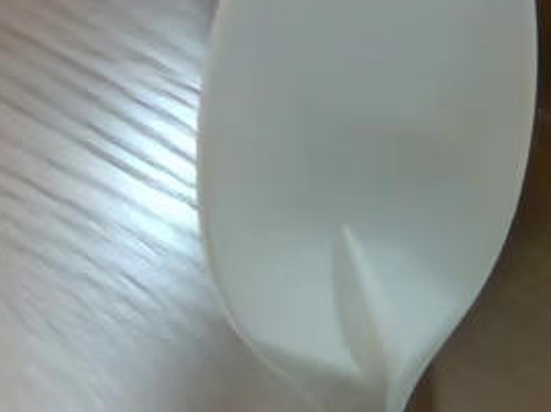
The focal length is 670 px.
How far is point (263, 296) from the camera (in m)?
0.095
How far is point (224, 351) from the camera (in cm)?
11.0
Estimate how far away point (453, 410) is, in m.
0.116
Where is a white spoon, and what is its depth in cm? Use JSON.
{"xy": [371, 95], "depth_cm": 8.1}
